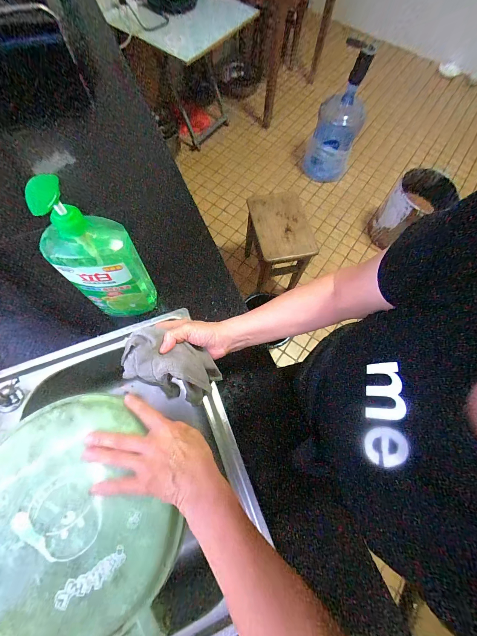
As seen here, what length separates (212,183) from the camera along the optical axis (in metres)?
1.62

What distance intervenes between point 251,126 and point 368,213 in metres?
0.95

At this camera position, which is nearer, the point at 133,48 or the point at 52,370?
the point at 52,370

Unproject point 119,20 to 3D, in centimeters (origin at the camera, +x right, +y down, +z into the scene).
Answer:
(-56.3, -141.2, 125.1)

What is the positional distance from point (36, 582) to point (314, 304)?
1.447ft

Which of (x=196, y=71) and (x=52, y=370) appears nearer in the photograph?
(x=52, y=370)

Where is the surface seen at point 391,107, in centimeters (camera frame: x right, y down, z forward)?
(93.7, -129.0, 161.8)

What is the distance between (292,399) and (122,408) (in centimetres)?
29.3

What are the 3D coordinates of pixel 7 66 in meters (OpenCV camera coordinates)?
(-0.601, -0.654, 0.687)

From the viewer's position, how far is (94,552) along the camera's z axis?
0.931 ft

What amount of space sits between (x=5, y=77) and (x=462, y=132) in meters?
2.23

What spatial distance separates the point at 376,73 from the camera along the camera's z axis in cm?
151.2

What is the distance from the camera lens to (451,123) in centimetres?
161.2

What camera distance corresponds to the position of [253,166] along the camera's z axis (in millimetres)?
1678

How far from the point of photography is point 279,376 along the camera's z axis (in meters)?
0.50

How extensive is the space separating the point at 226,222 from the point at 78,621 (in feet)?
5.07

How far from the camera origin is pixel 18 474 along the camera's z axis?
0.998 ft

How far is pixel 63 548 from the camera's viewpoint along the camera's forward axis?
28.3cm

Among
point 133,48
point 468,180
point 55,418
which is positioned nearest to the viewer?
point 55,418

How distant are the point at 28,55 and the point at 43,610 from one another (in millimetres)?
1100

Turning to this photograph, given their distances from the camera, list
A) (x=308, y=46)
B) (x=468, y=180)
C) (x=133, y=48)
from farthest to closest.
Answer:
(x=468, y=180)
(x=308, y=46)
(x=133, y=48)

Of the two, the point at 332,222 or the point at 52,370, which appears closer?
the point at 52,370

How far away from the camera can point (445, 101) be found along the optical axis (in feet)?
5.47
